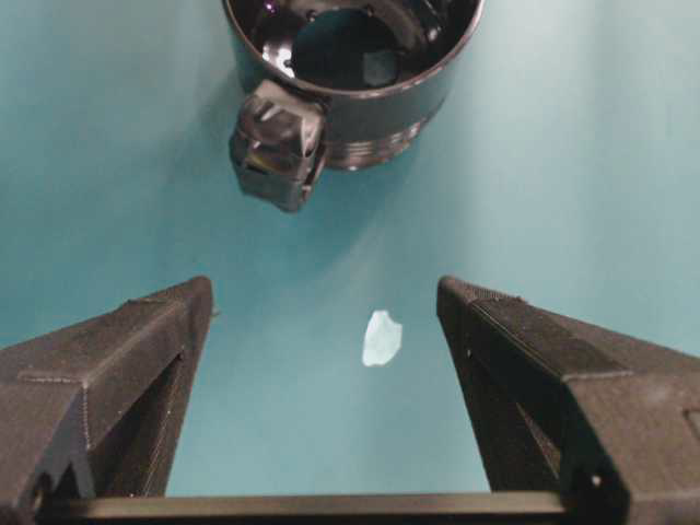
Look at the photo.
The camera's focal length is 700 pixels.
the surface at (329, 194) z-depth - 24 cm
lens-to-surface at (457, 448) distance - 23 cm
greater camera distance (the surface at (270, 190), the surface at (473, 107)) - the surface at (473, 107)
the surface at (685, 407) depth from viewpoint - 9 cm
